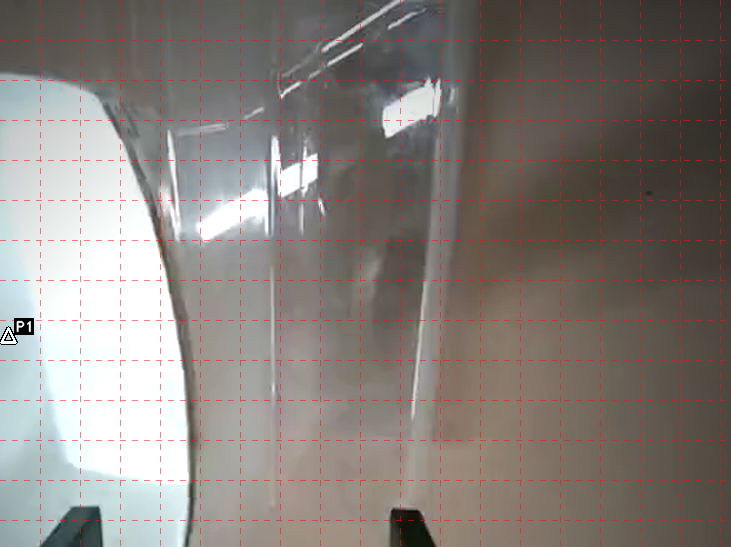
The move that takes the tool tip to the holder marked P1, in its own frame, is 9 centimetres left, 4 centimetres up and 8 centimetres forward.
